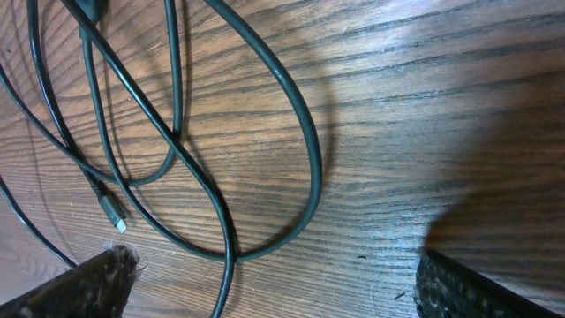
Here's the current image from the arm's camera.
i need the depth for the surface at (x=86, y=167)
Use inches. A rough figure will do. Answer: 8 inches
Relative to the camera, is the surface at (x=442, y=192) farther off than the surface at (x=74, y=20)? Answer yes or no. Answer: no
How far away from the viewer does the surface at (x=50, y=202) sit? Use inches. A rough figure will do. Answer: 11 inches
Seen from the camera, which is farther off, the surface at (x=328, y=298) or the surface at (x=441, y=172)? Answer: the surface at (x=328, y=298)
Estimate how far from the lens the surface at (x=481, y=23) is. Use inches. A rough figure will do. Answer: 3 inches
